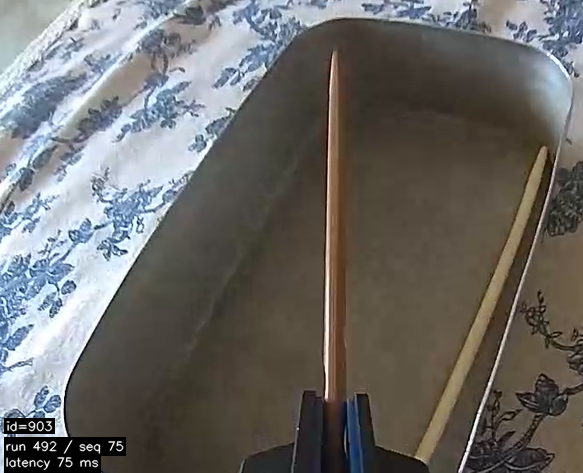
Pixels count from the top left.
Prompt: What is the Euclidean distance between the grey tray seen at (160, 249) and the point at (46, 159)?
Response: 177 millimeters

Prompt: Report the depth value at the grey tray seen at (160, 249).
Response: 189 millimeters

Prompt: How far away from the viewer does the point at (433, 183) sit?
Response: 233 millimeters

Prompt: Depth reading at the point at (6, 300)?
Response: 263 millimeters

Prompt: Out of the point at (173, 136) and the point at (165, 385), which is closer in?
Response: the point at (165, 385)

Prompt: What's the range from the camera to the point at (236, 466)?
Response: 185 millimeters

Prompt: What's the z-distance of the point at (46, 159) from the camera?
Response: 317 millimeters

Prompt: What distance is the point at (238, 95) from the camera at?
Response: 304 millimeters

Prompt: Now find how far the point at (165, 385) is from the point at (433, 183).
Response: 143 millimeters

